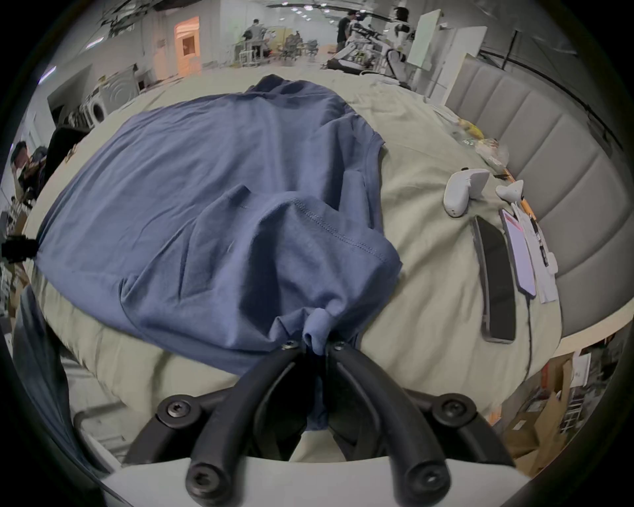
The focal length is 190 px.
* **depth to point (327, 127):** 216mm
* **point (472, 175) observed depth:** 193mm
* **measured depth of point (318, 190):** 169mm
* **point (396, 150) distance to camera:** 245mm
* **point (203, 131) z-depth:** 218mm
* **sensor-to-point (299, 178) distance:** 183mm
